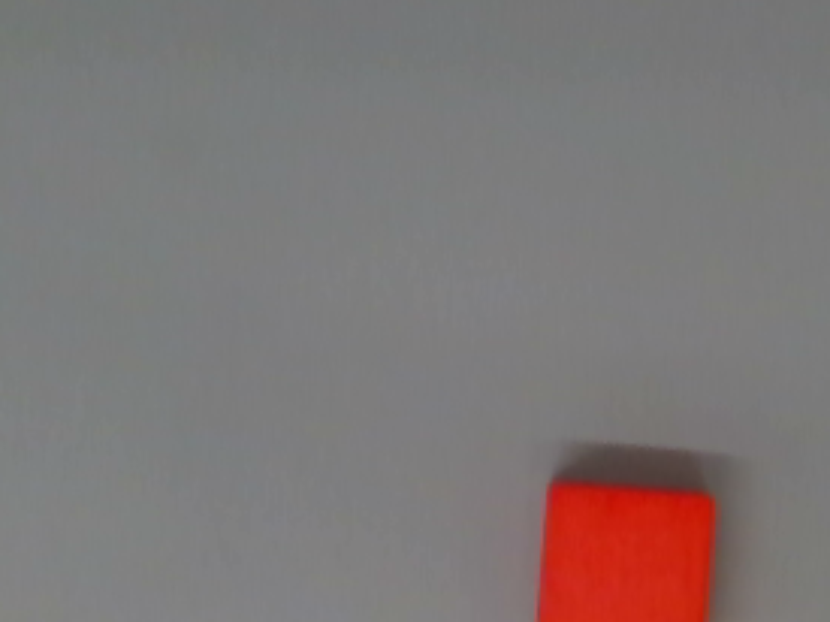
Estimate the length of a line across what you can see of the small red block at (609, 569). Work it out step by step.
True span ≈ 4.3 cm
Edge pixels: (541, 563), (706, 578)
Span in the image = √((706 - 541)² + (578 - 563)²) = 166 px
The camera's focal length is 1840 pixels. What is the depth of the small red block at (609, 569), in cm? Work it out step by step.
Depth = focal length · true span / span in the image = 1840 · 4.3 / 166 = 47.7 cm
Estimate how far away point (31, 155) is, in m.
0.502
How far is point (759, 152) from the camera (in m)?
0.498
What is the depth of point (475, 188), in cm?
50.0
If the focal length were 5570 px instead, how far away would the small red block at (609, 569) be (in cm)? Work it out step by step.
Depth = focal length · true span / span in the image = 5570 · 4.3 / 166 = 144.3 cm
